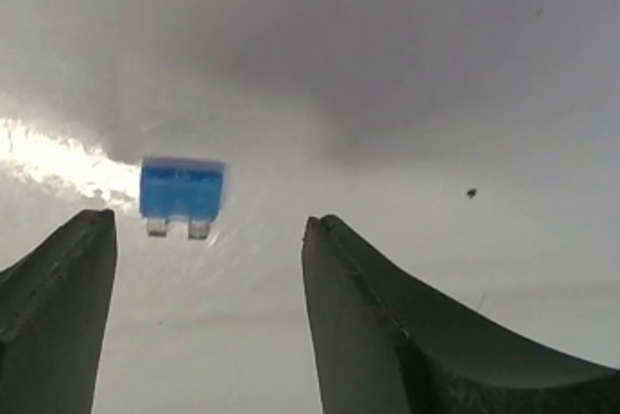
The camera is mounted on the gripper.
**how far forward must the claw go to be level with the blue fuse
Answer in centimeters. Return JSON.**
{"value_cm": 1.6}

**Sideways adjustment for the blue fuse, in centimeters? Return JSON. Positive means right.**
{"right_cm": -0.3}

